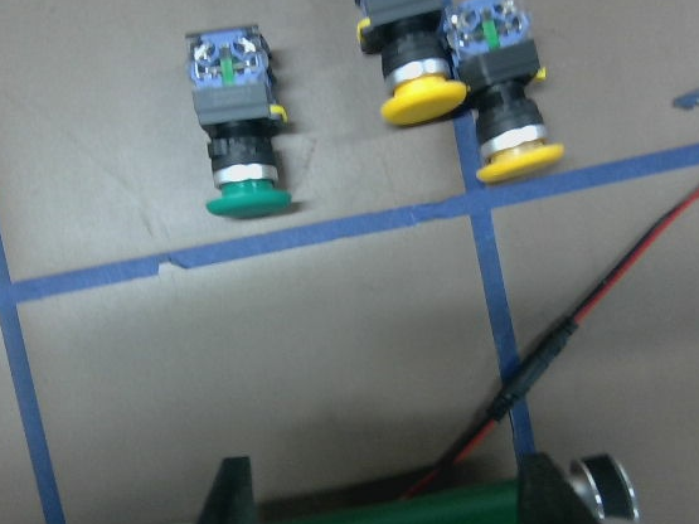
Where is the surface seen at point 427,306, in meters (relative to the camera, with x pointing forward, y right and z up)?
(0.288, 0.038, -0.022)

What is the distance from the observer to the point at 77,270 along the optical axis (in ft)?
0.942

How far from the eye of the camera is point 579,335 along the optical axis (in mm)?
289

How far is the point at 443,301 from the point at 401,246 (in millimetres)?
34

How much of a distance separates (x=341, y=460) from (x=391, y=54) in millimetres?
194

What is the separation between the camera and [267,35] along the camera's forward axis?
11.21 inches

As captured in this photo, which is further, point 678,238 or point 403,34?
point 678,238

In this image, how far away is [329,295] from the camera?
28.8 centimetres

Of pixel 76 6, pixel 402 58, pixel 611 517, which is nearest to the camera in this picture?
pixel 611 517

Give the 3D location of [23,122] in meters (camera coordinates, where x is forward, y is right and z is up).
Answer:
(0.285, -0.161, 0.069)

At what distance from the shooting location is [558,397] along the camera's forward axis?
0.950ft

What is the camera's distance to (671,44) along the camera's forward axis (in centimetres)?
28.4

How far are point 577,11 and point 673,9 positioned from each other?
45mm

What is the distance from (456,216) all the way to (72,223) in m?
0.189

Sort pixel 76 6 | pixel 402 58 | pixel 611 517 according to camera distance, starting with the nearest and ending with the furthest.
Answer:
pixel 611 517 → pixel 402 58 → pixel 76 6

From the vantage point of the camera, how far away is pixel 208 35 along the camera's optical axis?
0.257m

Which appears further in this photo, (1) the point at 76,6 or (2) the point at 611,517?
(1) the point at 76,6

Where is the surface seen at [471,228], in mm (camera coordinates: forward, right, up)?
(287, 60, 16)

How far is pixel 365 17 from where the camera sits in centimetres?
26.8

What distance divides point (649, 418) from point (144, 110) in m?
0.291

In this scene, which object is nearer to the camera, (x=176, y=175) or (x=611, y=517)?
(x=611, y=517)

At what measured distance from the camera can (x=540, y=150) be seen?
0.815 feet

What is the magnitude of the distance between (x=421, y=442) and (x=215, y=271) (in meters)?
0.133
